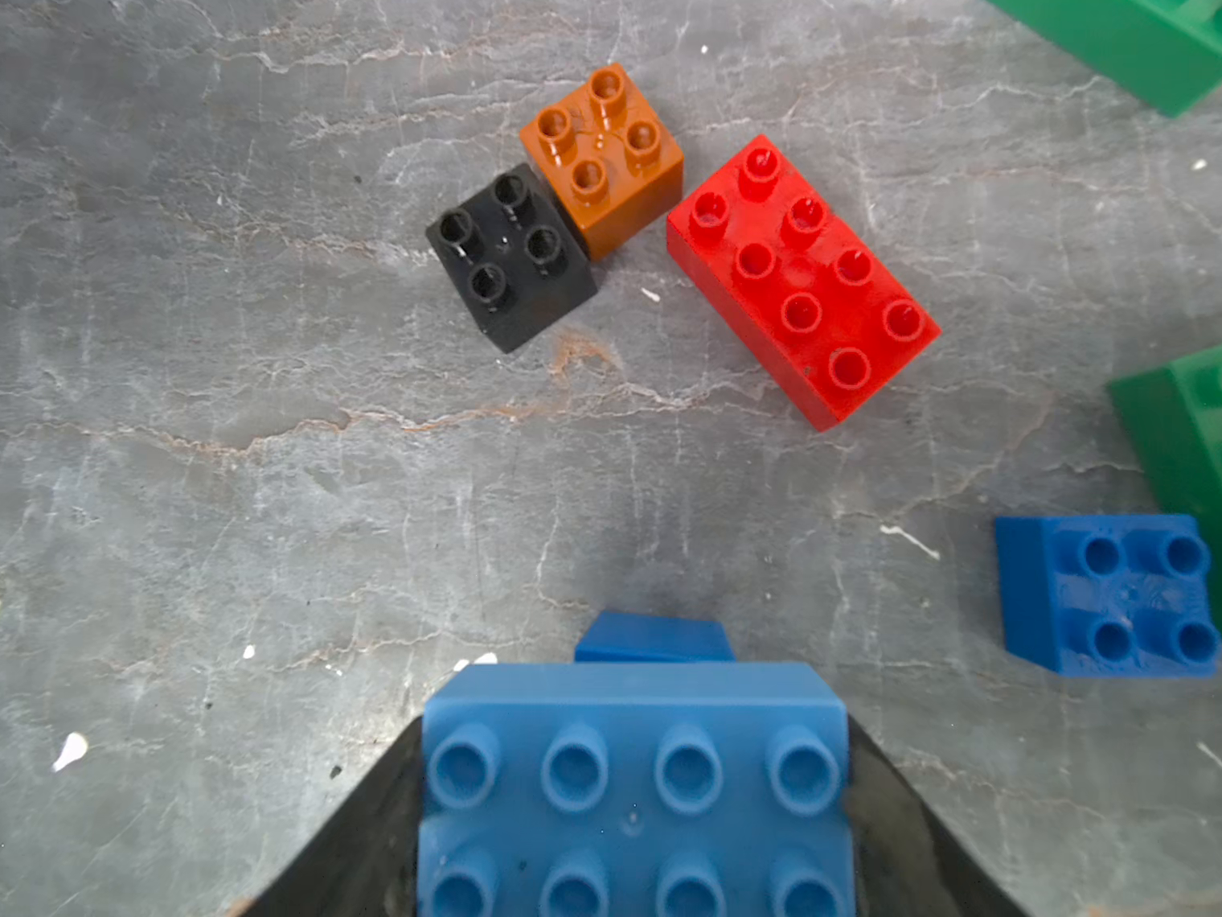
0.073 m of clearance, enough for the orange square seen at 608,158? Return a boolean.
True
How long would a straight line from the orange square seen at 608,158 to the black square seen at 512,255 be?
0.034 m
